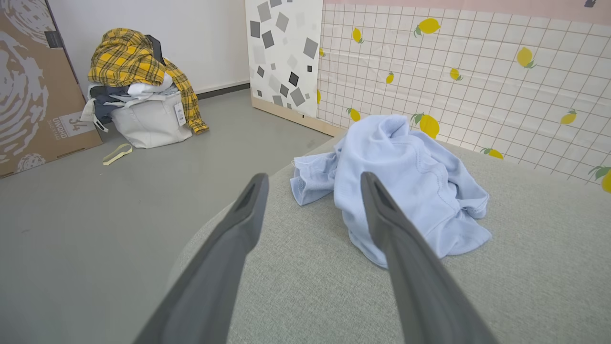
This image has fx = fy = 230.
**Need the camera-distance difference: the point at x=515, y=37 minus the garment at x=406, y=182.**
16.7 inches behind.

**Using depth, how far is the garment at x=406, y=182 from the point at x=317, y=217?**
I'd say 4.6 inches.

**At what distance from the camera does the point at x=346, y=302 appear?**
Maybe 8.5 inches.

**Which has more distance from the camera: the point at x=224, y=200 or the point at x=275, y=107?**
The point at x=275, y=107 is more distant.

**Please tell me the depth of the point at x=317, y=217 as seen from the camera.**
11.8 inches from the camera.

